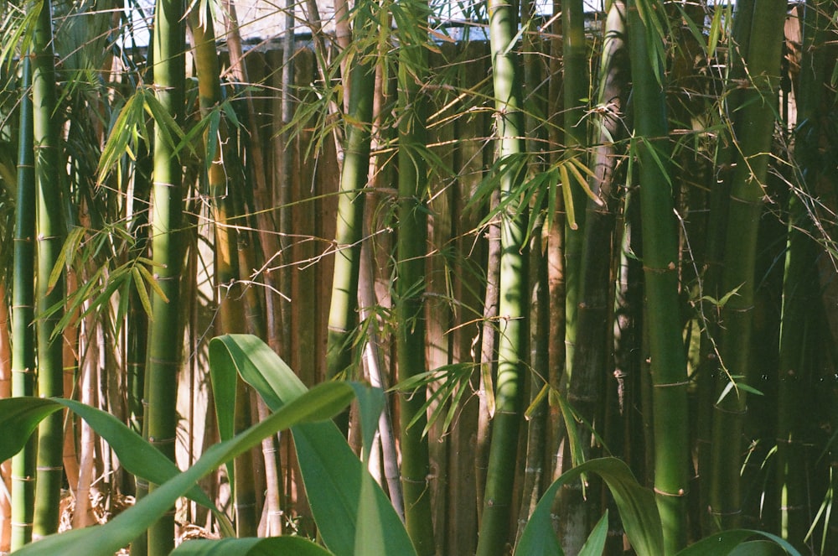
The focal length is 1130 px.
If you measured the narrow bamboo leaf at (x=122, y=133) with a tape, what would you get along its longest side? 0.26m
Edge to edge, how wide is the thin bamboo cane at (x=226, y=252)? 0.05m
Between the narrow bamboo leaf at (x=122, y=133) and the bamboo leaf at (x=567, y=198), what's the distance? 1.10m
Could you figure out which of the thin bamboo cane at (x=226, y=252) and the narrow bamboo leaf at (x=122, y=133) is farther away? the thin bamboo cane
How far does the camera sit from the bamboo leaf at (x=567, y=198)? 2.46m
